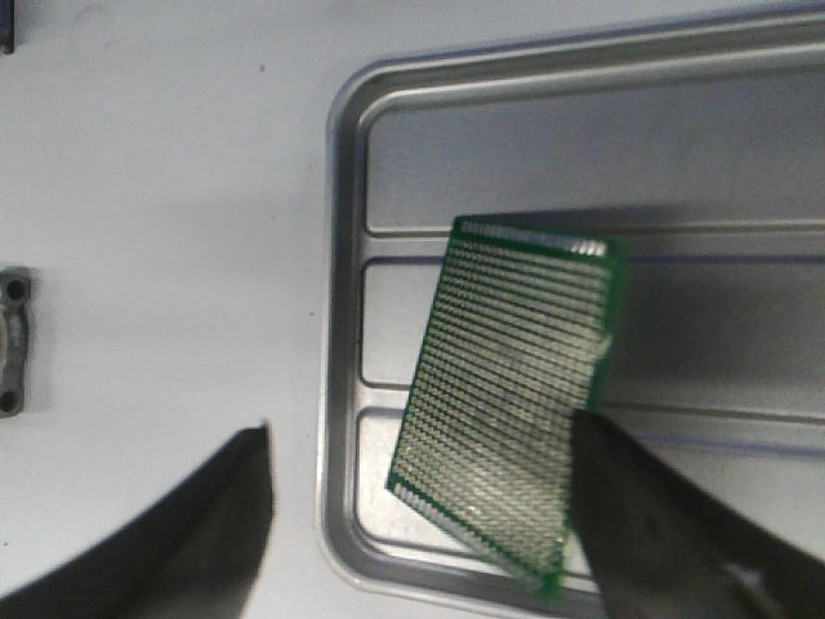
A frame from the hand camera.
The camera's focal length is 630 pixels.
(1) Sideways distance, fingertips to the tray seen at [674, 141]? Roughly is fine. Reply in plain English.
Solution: Compared with the fingertips, the tray sits off to the side by 6 centimetres to the right.
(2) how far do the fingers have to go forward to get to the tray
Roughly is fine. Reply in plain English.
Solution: For the fingertips to be even with the tray, the arm must advance 7 centimetres.
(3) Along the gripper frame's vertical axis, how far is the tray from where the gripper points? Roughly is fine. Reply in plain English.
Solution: In the wrist camera image, the vertical offset of the tray from the gripper's pointing line is 5 centimetres up.
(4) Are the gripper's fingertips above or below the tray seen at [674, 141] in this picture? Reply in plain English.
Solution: In the picture, the gripper's fingertips are below the tray seen at [674, 141].
